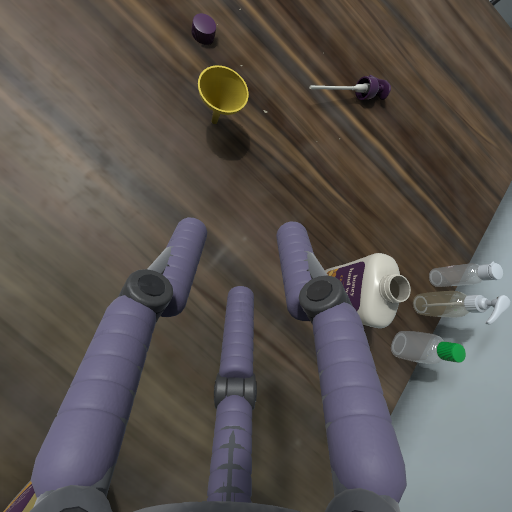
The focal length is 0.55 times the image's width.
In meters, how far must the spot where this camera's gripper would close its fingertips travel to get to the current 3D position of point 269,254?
0.24

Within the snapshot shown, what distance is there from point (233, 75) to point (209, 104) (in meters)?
0.06

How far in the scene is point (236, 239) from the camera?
362 mm

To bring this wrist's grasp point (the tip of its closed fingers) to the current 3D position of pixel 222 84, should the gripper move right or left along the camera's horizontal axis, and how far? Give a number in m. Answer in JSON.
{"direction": "left", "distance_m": 0.033}

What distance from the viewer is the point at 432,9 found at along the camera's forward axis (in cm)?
56.6

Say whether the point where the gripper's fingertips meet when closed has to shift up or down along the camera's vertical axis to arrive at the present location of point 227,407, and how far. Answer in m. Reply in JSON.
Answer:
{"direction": "down", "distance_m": 0.050}

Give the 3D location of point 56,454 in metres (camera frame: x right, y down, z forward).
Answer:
(-0.035, 0.034, 0.050)

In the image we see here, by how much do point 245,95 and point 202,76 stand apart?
51mm

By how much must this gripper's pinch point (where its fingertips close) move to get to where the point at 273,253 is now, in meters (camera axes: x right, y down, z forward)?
(0.030, -0.010, 0.245)

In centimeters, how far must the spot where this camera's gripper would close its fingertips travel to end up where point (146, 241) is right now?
23.2

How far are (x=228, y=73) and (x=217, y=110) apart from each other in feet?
0.18

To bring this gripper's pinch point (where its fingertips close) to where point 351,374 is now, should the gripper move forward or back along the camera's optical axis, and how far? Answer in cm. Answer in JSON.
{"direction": "back", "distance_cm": 6.5}

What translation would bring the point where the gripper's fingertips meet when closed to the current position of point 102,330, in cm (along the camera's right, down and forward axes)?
(-3.1, 1.2, -5.8)

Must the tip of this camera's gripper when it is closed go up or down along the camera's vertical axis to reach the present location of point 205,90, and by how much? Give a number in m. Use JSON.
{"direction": "up", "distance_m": 0.197}

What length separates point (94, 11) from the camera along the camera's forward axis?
0.35 metres

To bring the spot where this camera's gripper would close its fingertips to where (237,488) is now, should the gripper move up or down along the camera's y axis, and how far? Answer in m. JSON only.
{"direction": "down", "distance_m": 0.064}

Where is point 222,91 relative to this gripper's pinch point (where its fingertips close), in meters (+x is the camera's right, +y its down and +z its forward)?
(-0.033, -0.203, 0.216)

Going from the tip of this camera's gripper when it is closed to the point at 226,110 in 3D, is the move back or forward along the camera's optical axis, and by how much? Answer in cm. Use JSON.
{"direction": "forward", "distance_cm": 21.9}

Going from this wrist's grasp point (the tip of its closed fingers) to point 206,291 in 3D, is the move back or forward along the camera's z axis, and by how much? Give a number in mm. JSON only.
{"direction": "forward", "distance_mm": 210}

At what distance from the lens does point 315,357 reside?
1.210 feet
